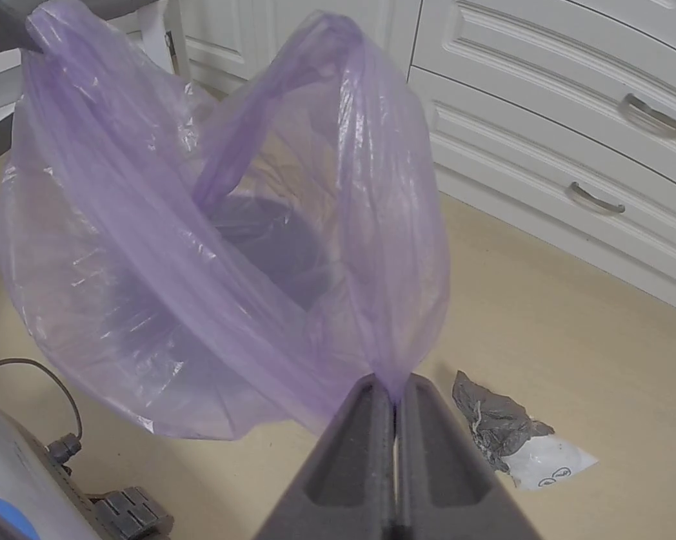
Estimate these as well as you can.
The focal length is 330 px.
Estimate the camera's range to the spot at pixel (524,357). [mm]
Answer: ~498 mm
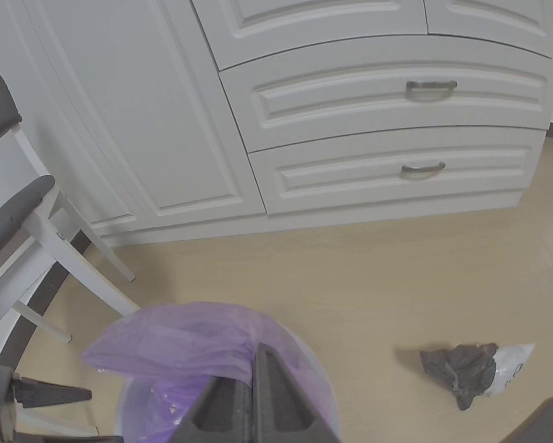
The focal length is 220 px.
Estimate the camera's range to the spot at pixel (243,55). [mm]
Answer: ~343 mm
